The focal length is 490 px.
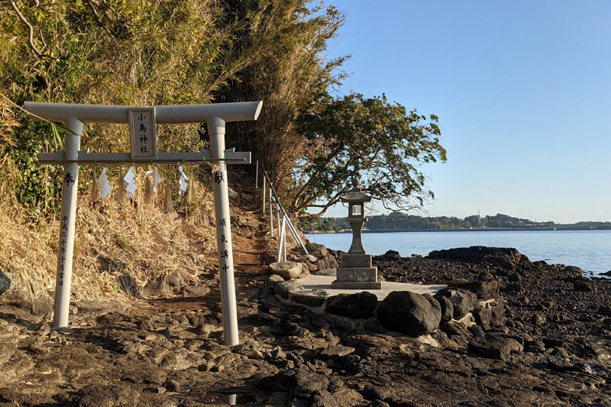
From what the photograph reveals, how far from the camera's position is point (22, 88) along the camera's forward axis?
630 cm

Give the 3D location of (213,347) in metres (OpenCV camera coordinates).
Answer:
(-0.98, 1.54, 5.24)

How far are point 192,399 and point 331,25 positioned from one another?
11714 mm

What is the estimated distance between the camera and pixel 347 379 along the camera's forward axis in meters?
4.22

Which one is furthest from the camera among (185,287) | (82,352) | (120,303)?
(185,287)

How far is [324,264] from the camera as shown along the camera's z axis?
34.5 feet

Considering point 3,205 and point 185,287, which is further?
point 185,287

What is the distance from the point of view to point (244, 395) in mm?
3893

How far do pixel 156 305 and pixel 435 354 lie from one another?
398cm

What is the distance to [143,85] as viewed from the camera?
8.36m

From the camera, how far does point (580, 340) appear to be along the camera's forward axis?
6.89 metres

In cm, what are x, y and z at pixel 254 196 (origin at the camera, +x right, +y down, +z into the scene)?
(-132, -18, 1283)

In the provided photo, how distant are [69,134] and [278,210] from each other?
17.7ft

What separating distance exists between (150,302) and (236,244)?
3.61m

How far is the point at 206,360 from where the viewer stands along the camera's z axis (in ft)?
15.9

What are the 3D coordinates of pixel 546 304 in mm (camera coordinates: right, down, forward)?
(4863, 2034, 9945)

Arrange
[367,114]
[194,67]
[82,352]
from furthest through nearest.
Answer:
[367,114]
[194,67]
[82,352]

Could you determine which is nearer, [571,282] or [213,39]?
[213,39]

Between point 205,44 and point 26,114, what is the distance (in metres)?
4.98

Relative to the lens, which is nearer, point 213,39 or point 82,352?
point 82,352

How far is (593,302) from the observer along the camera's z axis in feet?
36.8

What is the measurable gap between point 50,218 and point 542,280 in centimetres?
1259

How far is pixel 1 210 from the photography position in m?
6.05
